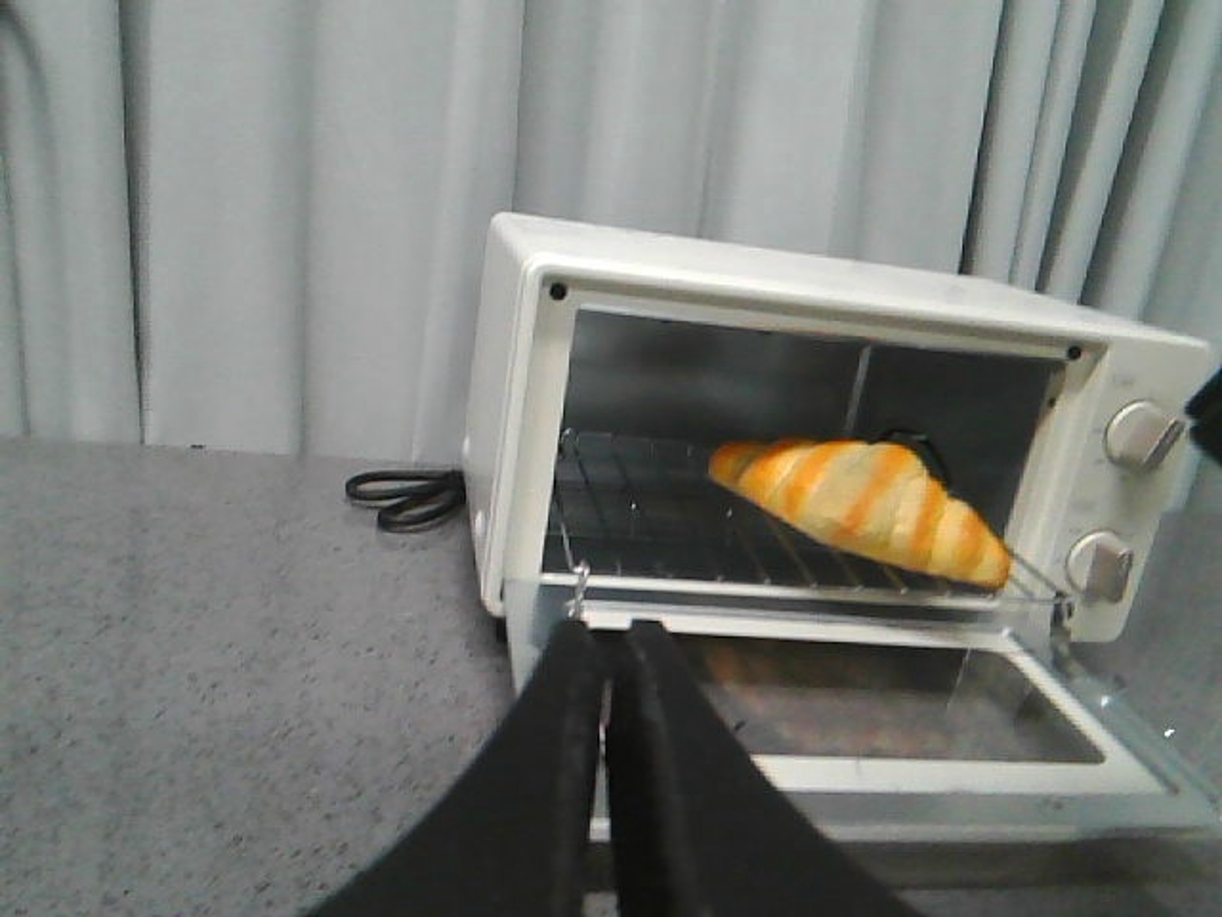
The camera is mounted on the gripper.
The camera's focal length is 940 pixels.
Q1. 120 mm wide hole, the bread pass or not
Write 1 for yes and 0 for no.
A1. 1

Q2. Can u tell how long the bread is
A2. It's 146 mm long.

